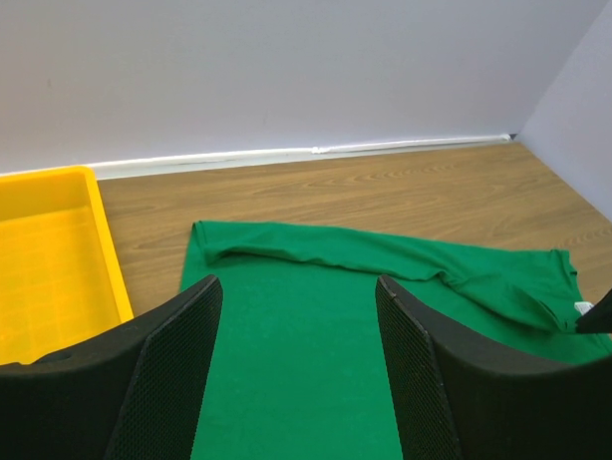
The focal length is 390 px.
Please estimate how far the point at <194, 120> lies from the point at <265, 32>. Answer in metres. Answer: 0.17 m
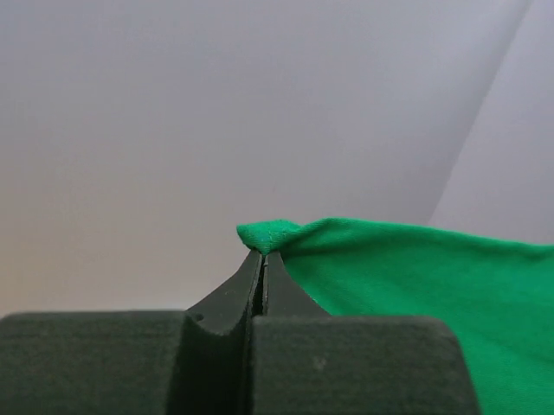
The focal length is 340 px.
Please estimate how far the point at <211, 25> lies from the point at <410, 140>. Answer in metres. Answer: 0.53 m
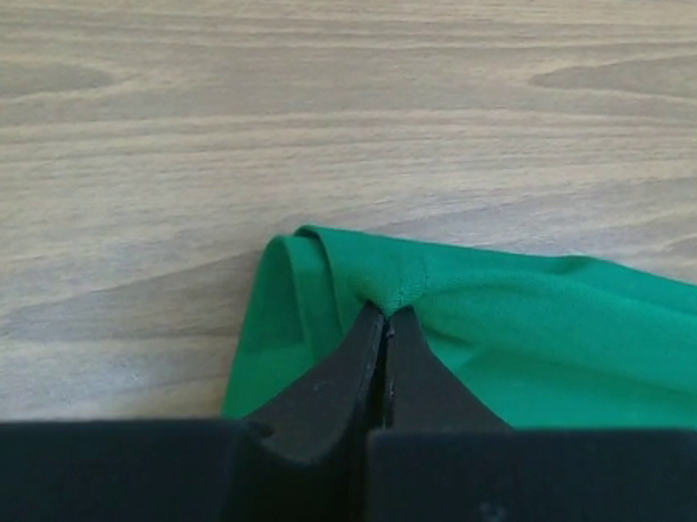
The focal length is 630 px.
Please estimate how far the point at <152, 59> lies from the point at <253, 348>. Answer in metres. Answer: 0.10 m
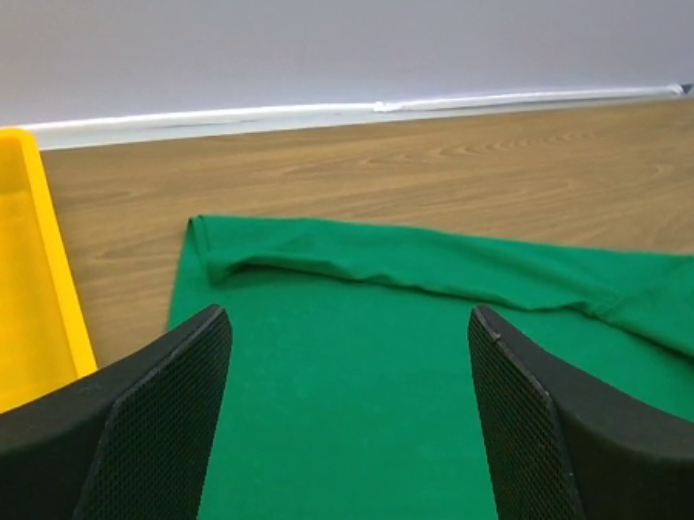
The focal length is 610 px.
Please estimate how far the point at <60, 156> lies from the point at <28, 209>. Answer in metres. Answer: 0.08 m
